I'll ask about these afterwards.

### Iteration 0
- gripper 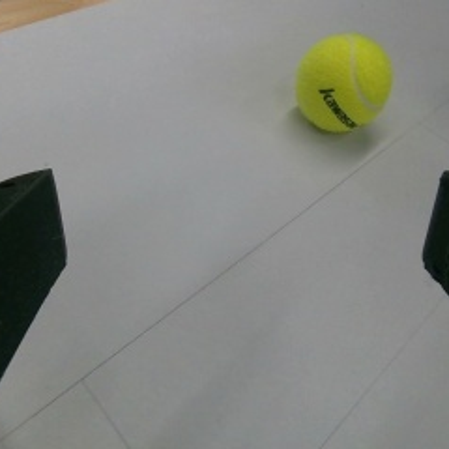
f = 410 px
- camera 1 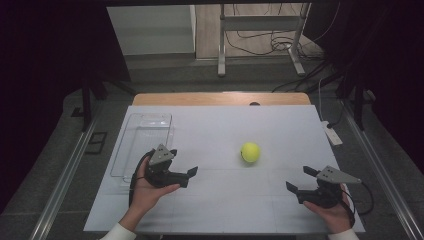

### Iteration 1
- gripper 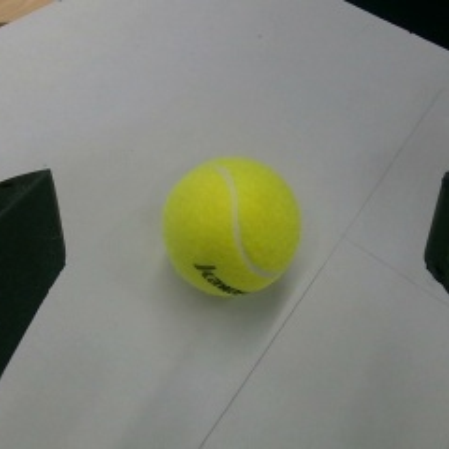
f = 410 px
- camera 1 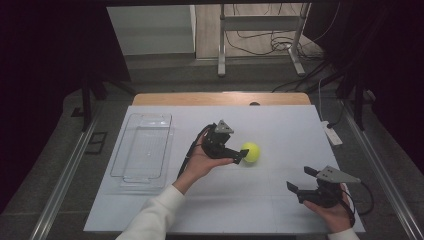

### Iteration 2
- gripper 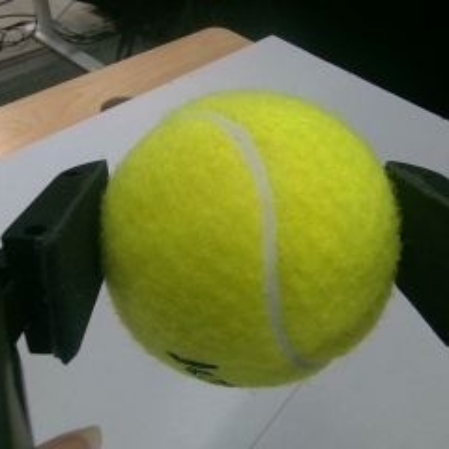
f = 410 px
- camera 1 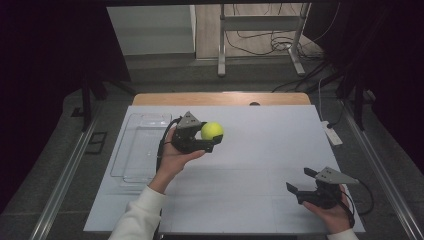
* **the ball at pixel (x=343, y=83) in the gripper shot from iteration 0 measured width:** 63 mm
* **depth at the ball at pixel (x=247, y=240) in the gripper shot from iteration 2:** 75 mm
